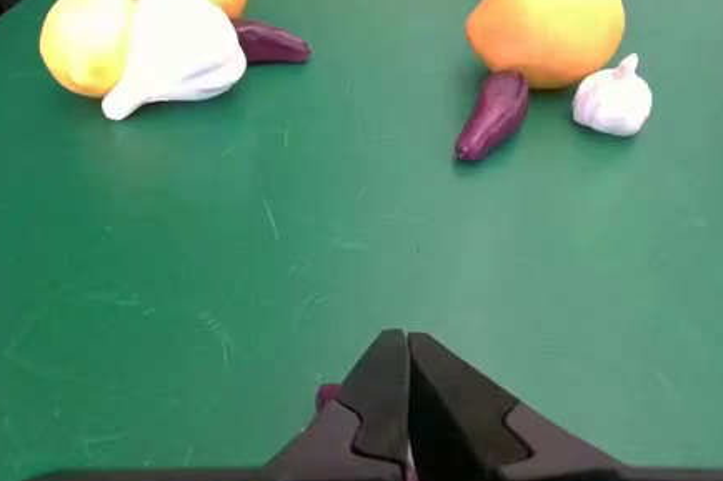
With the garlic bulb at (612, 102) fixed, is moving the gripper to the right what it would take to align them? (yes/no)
yes
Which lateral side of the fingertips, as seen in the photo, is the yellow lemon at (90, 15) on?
left
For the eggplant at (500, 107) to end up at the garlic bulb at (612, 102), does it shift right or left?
right
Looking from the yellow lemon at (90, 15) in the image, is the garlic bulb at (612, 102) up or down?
down
